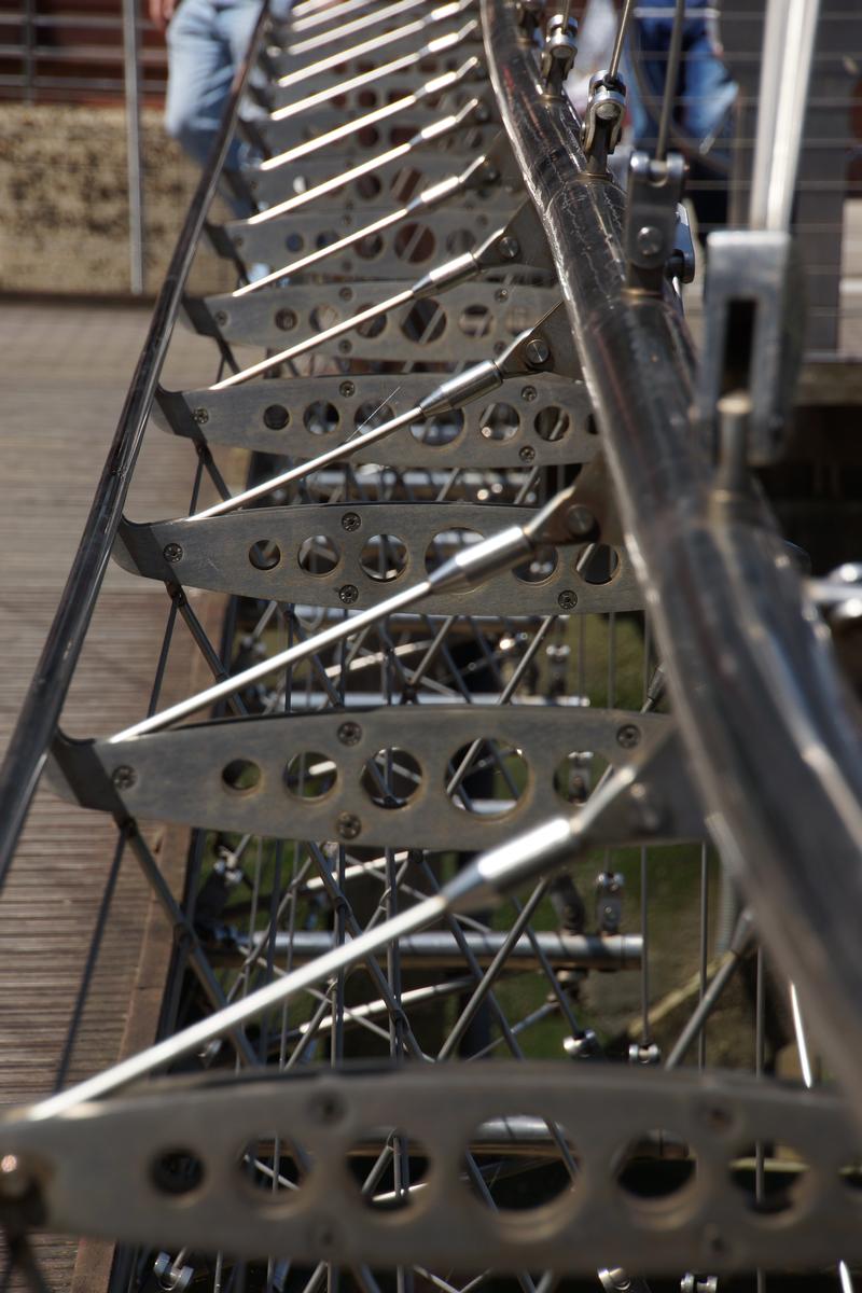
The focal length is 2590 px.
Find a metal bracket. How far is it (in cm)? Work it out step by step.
Pixel: (341, 772)
Edges: (51, 777), (676, 772)
Size in the image = √((676 - 51)² + (777 - 772)²) = 625 px
Real size ≈ 49.5 cm
Depth = focal length · real size / size in the image = 2590 · 49.5 / 625 = 205.1 cm
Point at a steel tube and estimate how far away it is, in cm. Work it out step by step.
Pixel: (481, 949)
Edges: (213, 953), (640, 953)
Size in the image = 640 - 213 = 427 px
Real size ≈ 54.6 cm
Depth = focal length · real size / size in the image = 2590 · 54.6 / 427 = 331.2 cm
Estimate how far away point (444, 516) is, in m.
2.44
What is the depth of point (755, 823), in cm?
164.5
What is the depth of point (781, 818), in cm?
164.2
